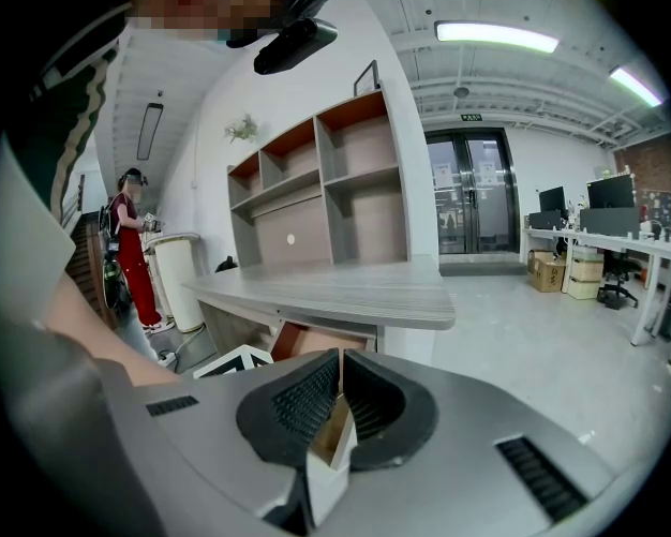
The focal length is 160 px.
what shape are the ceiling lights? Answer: long rectangles
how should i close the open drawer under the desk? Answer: push it in gently by the middle of its front, keeping fingers clear of the edges.
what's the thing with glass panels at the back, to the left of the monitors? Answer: a double door
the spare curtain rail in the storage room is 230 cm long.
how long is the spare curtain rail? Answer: 230 cm
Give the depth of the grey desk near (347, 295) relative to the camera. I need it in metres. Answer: 0.24 m
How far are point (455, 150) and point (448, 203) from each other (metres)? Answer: 1.06 m
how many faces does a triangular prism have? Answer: five
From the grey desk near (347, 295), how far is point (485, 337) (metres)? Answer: 1.77 m
